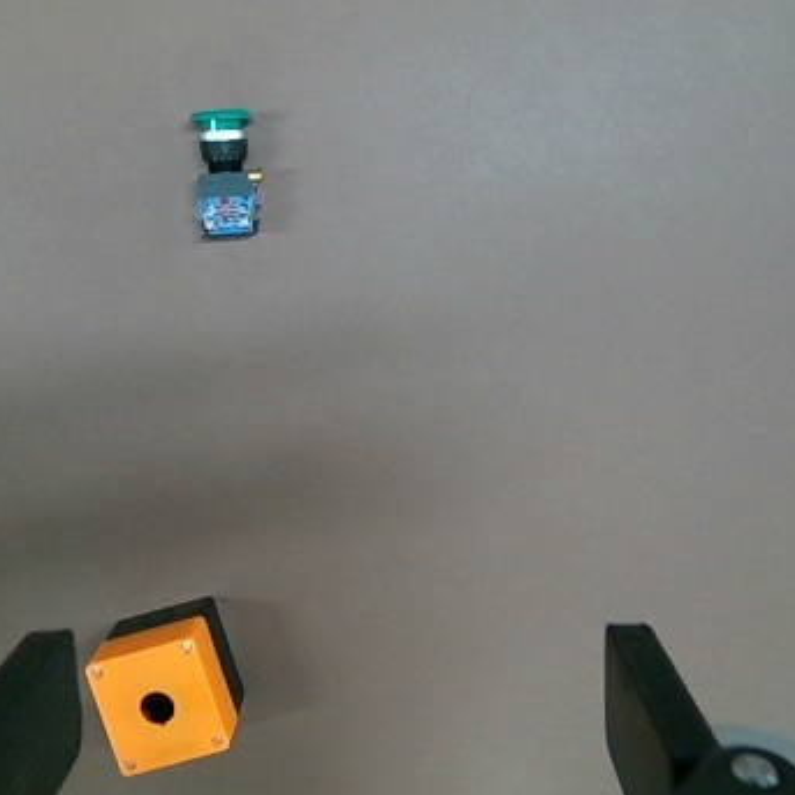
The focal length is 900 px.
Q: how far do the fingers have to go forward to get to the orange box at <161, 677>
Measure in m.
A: 0.371
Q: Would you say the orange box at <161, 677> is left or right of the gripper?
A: left
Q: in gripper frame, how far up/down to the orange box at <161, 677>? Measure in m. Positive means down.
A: 0.209
